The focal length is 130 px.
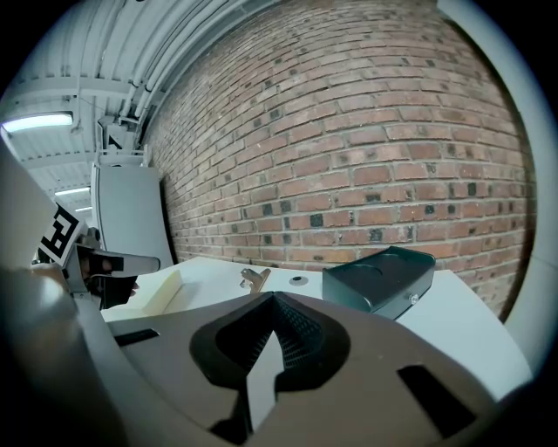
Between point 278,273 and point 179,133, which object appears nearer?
point 278,273

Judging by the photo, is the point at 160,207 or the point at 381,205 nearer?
the point at 381,205

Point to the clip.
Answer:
(254,278)

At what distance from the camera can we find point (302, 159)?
1.294 ft

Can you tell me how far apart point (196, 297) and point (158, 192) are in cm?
104.7

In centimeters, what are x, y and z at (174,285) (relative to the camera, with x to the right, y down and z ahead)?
(-35.0, 20.2, 36.4)

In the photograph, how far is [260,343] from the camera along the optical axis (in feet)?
0.270

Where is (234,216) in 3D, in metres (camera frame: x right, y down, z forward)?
(-0.193, -0.042, 0.578)

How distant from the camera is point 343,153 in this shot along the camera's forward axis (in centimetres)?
33.4

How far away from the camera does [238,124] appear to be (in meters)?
0.482

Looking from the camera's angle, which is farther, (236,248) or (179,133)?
(179,133)

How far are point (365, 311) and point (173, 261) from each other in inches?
53.68

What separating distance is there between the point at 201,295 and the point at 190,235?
0.610 metres

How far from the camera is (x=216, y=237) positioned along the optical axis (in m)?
0.670

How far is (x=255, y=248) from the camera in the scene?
54.9 centimetres

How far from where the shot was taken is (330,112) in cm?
31.9

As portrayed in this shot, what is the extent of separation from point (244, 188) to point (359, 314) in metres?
0.538

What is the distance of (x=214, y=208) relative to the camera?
636 mm
